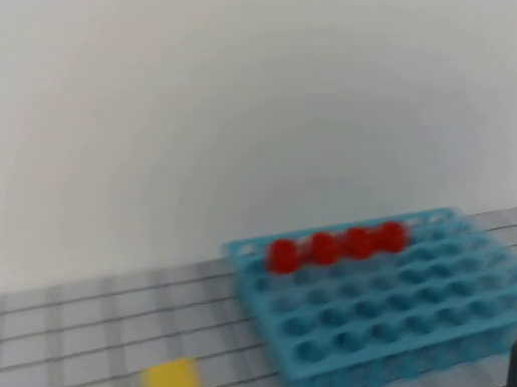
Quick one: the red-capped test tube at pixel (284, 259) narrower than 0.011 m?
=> No.
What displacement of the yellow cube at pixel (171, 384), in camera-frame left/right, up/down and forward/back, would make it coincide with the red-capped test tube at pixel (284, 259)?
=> Right 0.085 m, up 0.095 m and forward 0.026 m.
